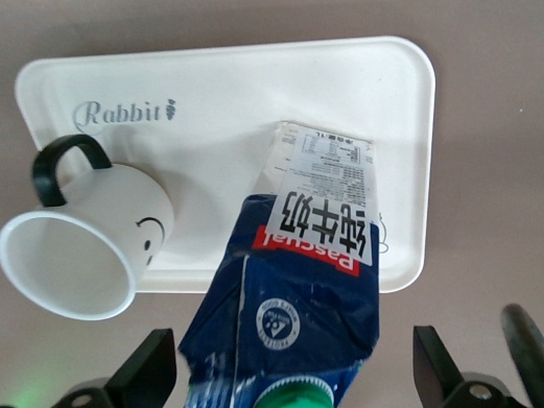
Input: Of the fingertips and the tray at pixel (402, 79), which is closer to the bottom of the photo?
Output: the fingertips
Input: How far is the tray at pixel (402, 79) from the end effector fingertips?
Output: 18.8 centimetres
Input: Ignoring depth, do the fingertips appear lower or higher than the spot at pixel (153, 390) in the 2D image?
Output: higher
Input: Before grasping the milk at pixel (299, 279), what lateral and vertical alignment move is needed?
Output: 0.2 centimetres to the right, 2.3 centimetres up
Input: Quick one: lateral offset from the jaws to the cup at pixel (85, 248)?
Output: 17.2 centimetres to the left
